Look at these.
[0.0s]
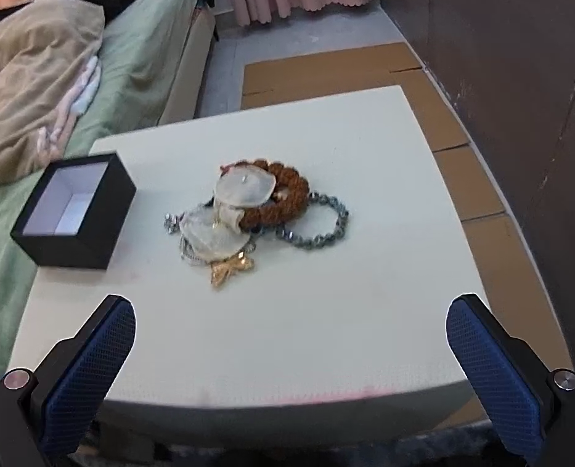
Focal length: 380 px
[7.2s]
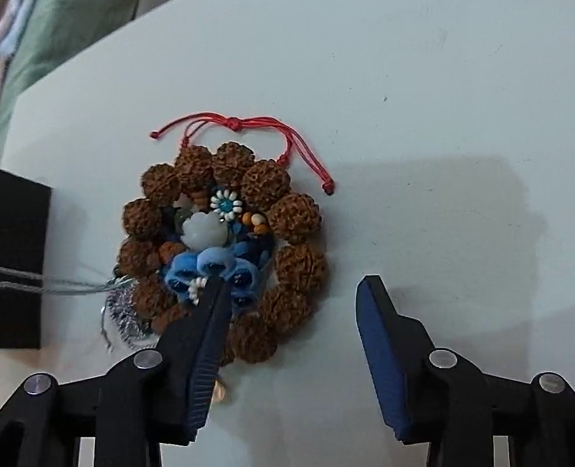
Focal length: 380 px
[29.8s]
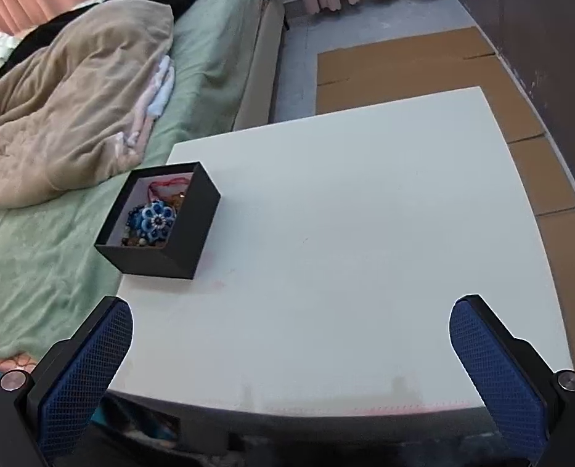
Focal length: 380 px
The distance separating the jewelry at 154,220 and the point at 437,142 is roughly 32.0 centimetres.
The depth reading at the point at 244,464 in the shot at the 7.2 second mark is 14.4 centimetres.
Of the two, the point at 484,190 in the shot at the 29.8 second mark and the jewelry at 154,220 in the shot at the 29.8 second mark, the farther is the jewelry at 154,220 in the shot at the 29.8 second mark.
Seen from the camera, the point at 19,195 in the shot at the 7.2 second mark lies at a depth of 20.6 centimetres.
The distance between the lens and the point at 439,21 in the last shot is 132.8 centimetres.
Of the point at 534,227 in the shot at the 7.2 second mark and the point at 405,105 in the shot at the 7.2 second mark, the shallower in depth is the point at 534,227 in the shot at the 7.2 second mark.
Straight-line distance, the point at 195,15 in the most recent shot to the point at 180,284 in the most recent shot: 89.5 centimetres.
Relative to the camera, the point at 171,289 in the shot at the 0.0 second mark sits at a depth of 33.1 centimetres.
